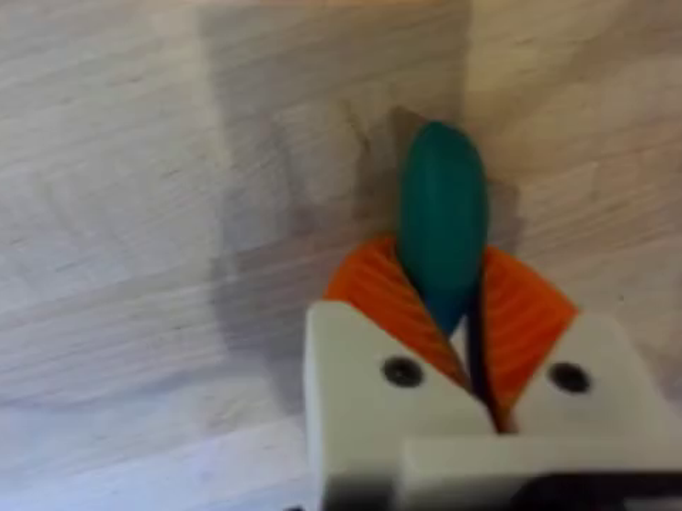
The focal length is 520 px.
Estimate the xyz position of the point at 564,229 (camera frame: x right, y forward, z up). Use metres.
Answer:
(0.087, 0.210, 0.010)

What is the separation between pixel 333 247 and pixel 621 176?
11.3cm

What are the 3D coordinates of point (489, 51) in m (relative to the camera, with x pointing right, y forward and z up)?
(0.048, 0.173, 0.066)

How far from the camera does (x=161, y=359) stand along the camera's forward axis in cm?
19.3

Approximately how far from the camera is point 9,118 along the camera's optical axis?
0.15 meters

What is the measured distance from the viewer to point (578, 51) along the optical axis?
0.18 meters

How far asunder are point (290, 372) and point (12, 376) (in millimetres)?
105

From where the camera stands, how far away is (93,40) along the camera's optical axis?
0.14m

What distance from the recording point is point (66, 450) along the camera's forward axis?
202mm

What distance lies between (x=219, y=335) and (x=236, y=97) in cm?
8.8

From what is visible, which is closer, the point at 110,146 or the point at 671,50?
the point at 110,146

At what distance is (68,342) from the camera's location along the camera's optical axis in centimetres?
18.2

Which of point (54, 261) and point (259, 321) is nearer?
point (54, 261)

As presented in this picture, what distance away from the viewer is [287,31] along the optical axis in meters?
0.15

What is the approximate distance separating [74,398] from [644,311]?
243mm

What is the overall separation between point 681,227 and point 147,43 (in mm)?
215

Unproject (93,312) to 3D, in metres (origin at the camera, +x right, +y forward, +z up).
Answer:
(-0.089, 0.179, -0.021)

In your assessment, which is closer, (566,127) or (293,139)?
(293,139)

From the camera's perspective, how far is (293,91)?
0.16 m

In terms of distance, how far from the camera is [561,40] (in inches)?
6.98

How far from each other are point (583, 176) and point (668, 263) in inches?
2.52
